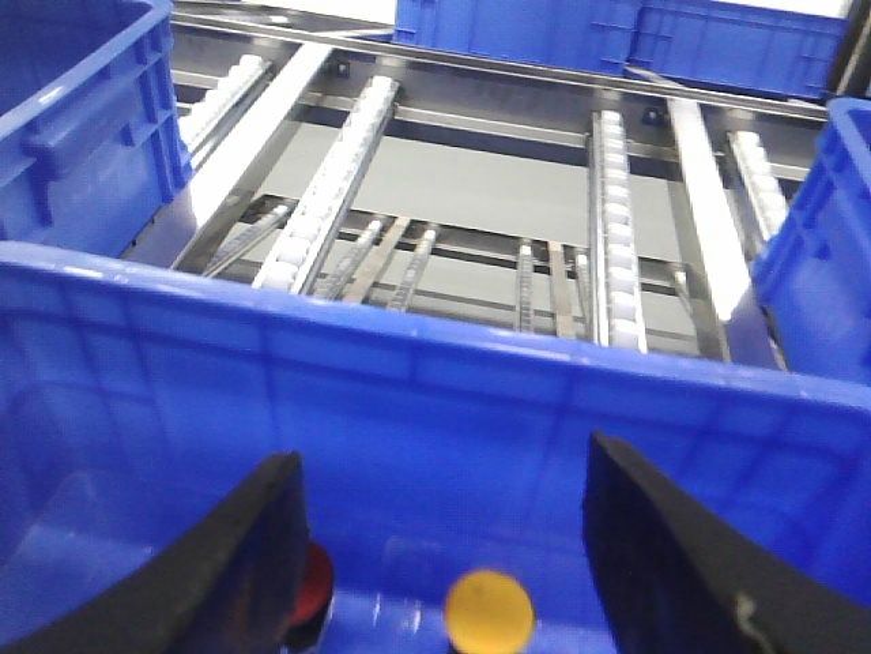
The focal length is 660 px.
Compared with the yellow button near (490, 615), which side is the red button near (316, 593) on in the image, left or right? left
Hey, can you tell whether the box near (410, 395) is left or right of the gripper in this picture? left
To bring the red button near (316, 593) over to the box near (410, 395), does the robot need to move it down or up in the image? up
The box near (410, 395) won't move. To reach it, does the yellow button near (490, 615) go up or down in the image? up
